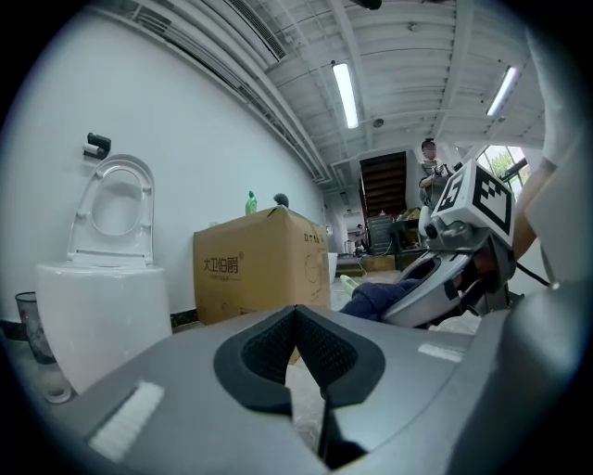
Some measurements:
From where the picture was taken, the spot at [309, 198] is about 10.7 ft away.
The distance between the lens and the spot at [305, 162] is 9.7 ft.
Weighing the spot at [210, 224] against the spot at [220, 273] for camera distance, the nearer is the spot at [220, 273].
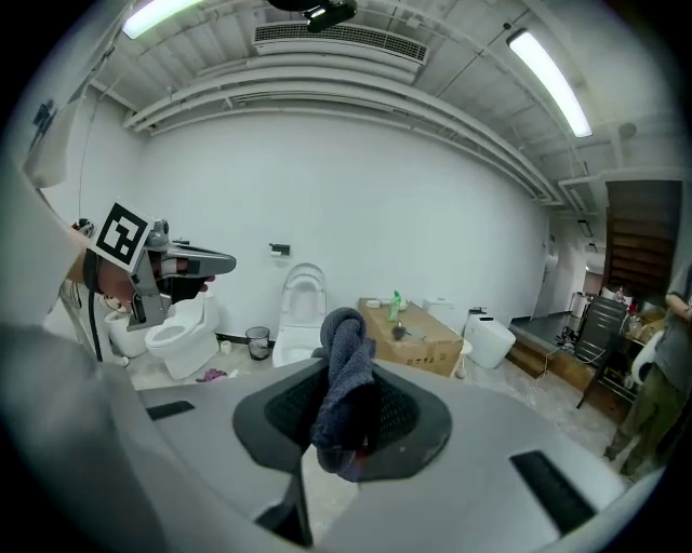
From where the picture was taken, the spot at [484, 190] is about 5.2 ft away.
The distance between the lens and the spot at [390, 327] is 3.4 ft.
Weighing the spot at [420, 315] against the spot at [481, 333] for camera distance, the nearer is the spot at [420, 315].
